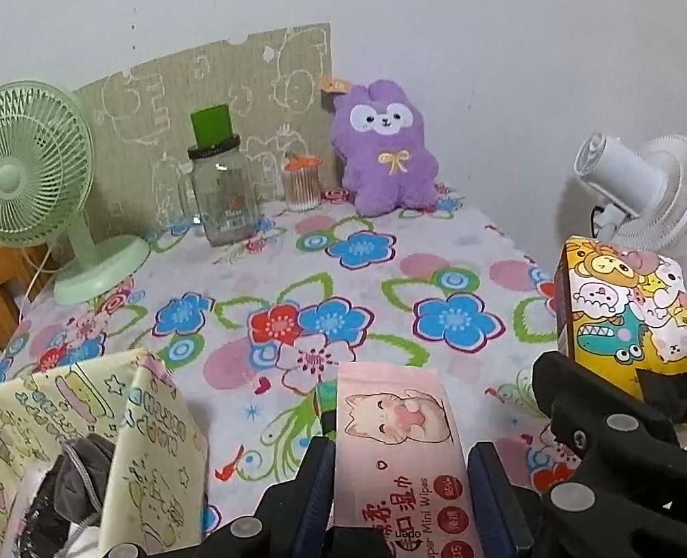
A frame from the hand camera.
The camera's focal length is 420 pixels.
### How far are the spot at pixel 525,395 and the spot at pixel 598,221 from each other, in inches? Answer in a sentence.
They're about 20 inches apart.

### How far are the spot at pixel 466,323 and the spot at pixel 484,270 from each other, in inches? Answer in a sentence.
They're about 4 inches apart.

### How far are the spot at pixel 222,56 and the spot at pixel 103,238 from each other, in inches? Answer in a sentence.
They're about 14 inches apart.

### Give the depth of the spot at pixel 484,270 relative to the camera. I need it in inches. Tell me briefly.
Approximately 17 inches.

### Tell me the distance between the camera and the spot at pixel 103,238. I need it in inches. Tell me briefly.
26 inches from the camera.

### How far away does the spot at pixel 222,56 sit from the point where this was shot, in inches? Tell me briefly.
22 inches.

